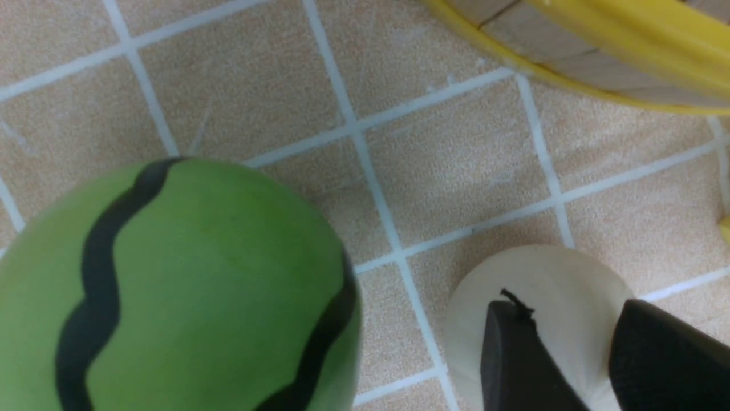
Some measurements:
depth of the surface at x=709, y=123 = 15 centimetres
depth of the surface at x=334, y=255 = 10 centimetres
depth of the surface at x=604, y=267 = 13 centimetres
